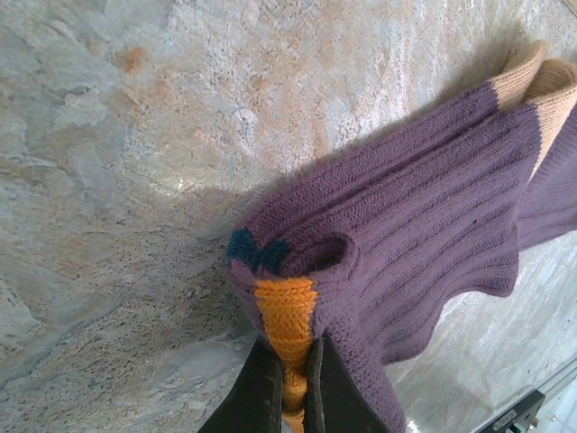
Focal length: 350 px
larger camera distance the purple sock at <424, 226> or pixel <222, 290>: the purple sock at <424, 226>
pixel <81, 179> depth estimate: 6.5 cm
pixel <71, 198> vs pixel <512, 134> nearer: pixel <71, 198>
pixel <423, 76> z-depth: 10.7 cm
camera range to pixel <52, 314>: 7.1 cm
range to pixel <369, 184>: 10.4 cm
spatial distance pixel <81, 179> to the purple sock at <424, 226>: 9.9 cm
